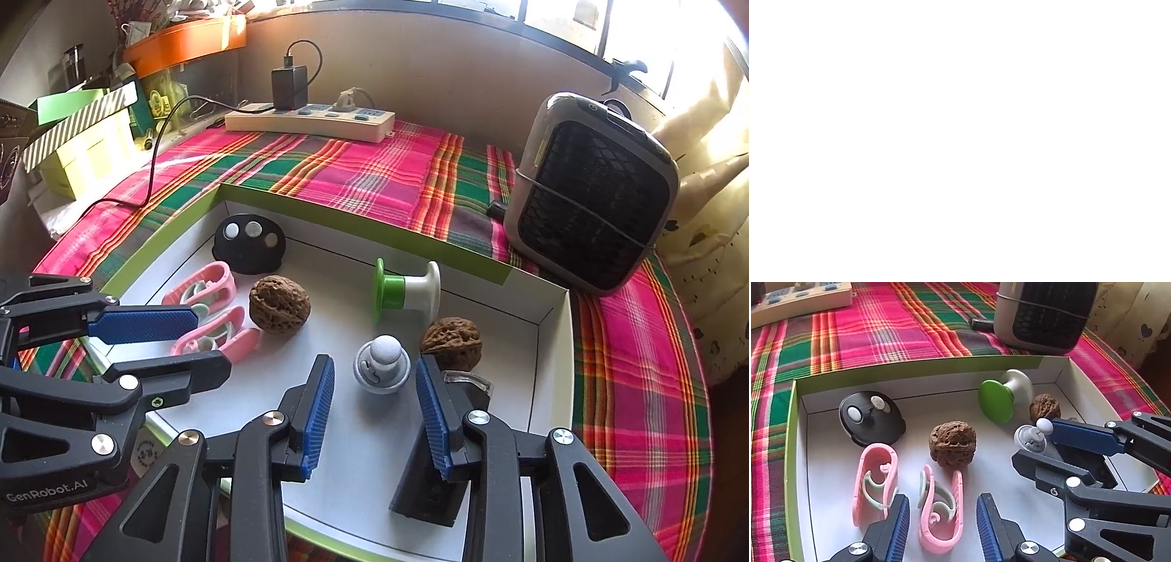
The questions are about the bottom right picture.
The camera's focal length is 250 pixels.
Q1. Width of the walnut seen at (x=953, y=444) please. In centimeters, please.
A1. 2.8 cm

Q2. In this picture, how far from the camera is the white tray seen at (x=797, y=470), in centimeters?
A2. 11.9 cm

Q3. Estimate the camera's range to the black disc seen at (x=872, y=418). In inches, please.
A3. 5.8 in

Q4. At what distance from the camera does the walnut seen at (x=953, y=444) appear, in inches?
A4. 5.5 in

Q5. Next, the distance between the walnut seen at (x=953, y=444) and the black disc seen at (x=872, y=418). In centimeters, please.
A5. 5.2 cm

